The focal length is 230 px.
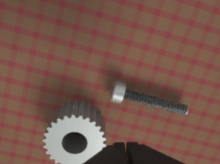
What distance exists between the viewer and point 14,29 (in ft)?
0.51

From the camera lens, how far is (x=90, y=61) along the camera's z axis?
0.16m

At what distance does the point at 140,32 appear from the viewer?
0.16m

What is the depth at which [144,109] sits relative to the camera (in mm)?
178

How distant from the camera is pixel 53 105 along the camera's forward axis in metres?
0.17

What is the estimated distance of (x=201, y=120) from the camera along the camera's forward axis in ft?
0.60
